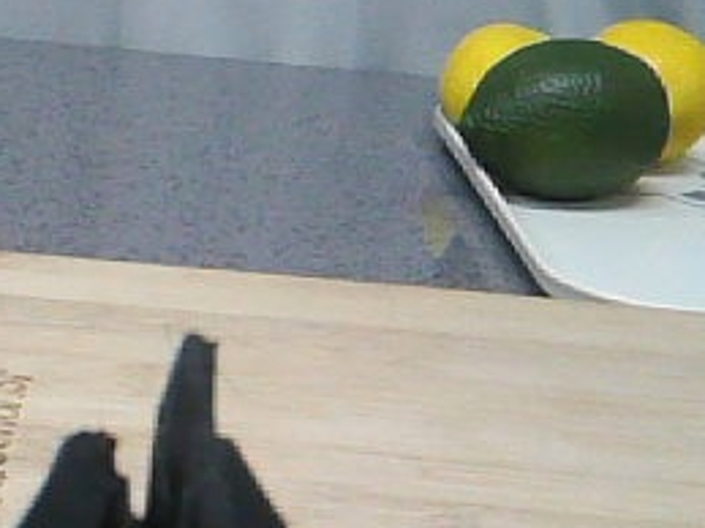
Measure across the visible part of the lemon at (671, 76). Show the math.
True span ≈ 5.9 cm
Edge pixels: (643, 21), (702, 135)
Span in pixels = √((702 - 643)² + (135 - 21)²) = 128 px
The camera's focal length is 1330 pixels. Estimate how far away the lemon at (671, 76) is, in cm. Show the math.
Distance from the camera = focal length · true span / span in pixels = 1330 · 5.9 / 128 = 61.3 cm
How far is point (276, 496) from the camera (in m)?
0.289
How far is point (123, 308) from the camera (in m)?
0.377
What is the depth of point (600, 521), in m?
0.291
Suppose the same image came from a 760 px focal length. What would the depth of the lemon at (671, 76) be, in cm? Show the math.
Distance from the camera = focal length · true span / span in pixels = 760 · 5.9 / 128 = 35.0 cm
